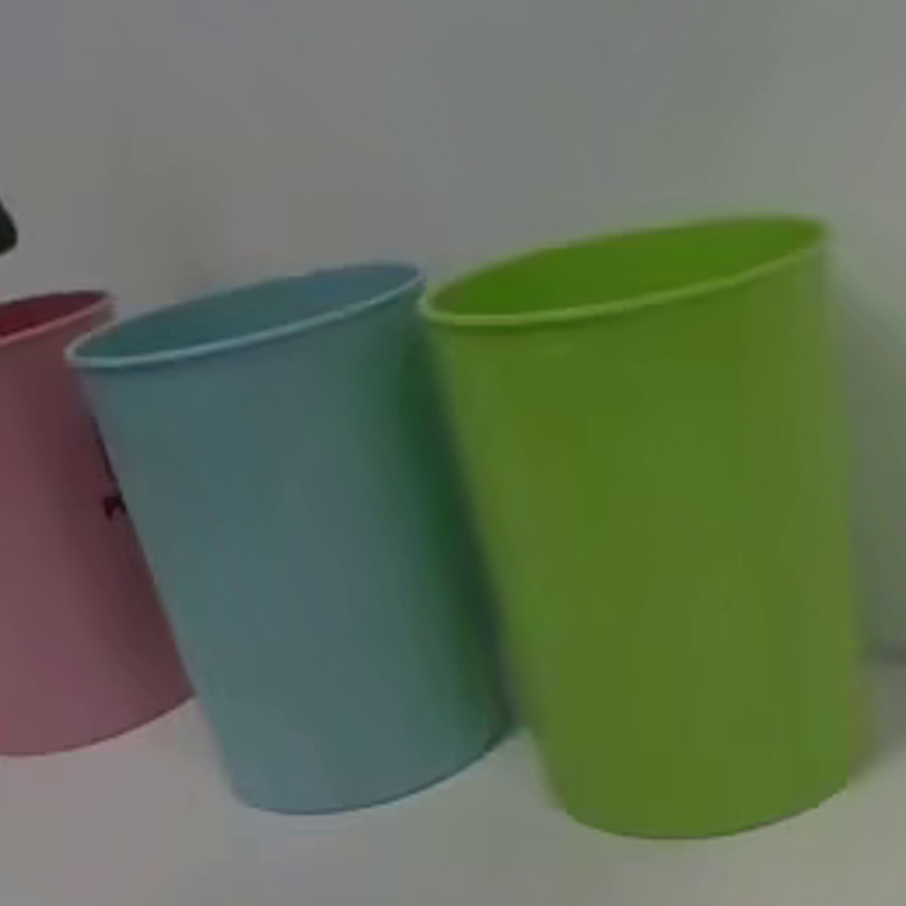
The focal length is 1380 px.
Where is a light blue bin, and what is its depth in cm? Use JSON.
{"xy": [295, 494], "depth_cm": 55.2}
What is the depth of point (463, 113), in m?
0.637
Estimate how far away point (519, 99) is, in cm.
61.7
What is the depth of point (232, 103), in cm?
72.3
